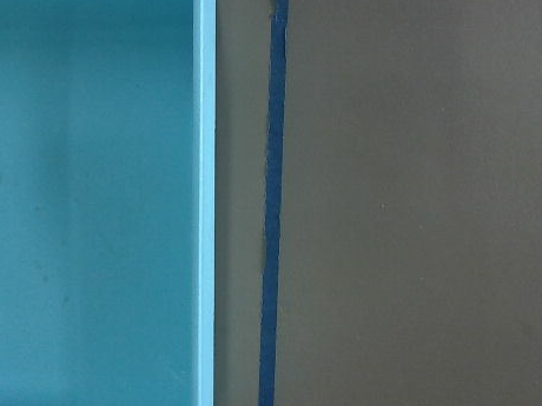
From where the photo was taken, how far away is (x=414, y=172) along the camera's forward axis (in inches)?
13.43

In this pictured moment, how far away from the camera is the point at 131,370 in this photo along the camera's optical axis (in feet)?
1.179

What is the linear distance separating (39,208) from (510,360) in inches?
12.41

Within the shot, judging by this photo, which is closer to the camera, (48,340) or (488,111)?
(488,111)

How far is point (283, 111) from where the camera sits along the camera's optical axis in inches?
13.35

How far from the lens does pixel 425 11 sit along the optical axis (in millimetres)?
329

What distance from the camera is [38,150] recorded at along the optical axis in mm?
343

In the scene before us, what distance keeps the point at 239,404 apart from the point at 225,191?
140mm

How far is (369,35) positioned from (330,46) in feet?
0.081

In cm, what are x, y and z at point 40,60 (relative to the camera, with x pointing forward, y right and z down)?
(33.6, -14.5, -9.0)

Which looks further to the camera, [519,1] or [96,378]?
[96,378]

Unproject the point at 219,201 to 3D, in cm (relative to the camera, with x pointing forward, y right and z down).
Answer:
(34.7, -3.3, -0.1)

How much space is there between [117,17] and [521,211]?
27.9cm

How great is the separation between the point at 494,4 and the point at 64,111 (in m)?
0.274

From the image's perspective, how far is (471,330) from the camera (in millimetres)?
352

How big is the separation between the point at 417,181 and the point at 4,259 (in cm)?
27.0

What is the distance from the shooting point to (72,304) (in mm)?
355

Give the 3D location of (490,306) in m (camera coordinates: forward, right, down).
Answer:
(0.350, 0.138, 0.065)

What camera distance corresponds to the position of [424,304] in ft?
1.153

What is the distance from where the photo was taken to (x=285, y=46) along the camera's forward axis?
0.334 meters
